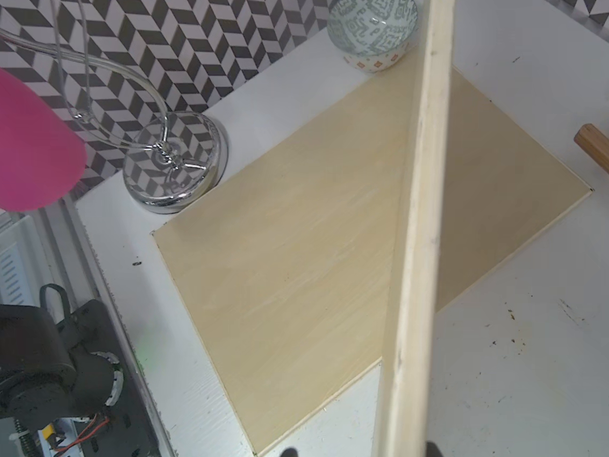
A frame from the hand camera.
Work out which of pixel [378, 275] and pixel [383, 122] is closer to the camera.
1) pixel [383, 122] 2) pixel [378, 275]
2
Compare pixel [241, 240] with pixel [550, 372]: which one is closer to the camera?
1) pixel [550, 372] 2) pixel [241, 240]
1
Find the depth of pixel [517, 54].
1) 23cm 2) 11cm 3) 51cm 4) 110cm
3
